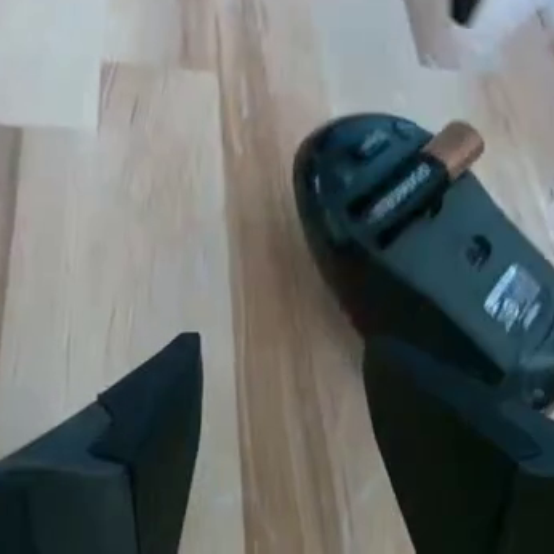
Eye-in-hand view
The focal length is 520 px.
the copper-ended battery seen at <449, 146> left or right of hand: Right
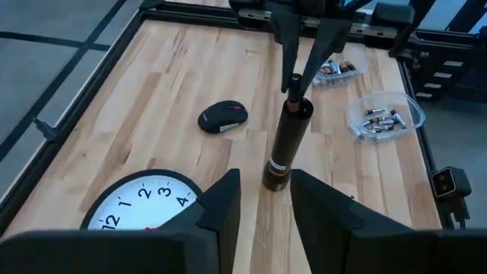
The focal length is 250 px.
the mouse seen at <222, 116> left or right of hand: Left
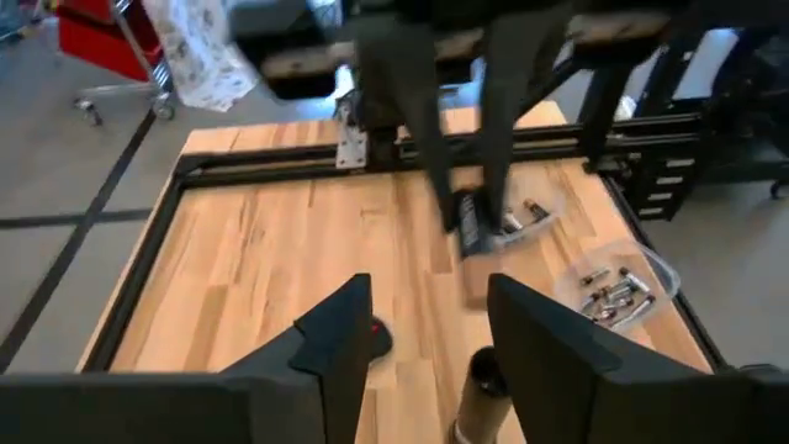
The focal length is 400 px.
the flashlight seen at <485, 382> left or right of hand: Right
